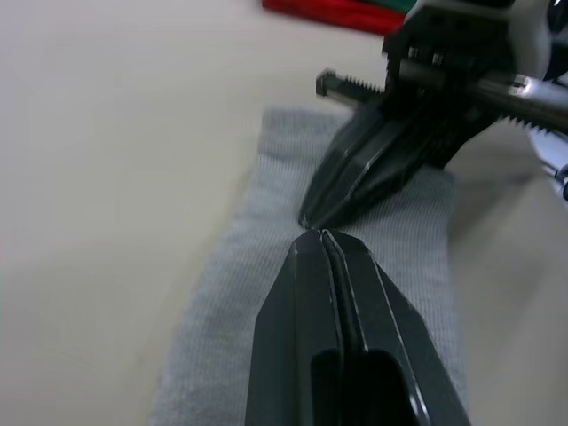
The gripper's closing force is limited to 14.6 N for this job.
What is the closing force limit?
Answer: 14.6 N
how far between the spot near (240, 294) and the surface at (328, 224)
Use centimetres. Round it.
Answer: 4 cm
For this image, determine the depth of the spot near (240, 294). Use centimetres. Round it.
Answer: 11 cm
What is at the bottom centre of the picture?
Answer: It is a dark, pointed gripper finger.
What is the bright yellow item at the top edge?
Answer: The bright item at the top edge is red and green rather than yellow, and it's too cut off to identify.
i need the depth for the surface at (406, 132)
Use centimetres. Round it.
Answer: 13 cm
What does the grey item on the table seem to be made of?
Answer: It seems to be made of soft fabric.
